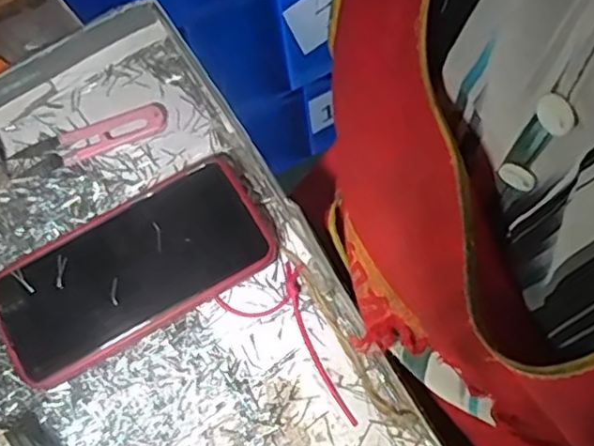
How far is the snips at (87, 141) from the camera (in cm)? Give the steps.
Edge pixels: (7, 171), (167, 112)
Actual size ≈ 10.9 cm
Size in pixels = √((167 − 7)² + (171 − 112)²) = 171 px
Focal length ≈ 650 px
Depth = focal length × actual size ÷ size in pixels = 650 × 10.9 ÷ 171 = 41.4 cm
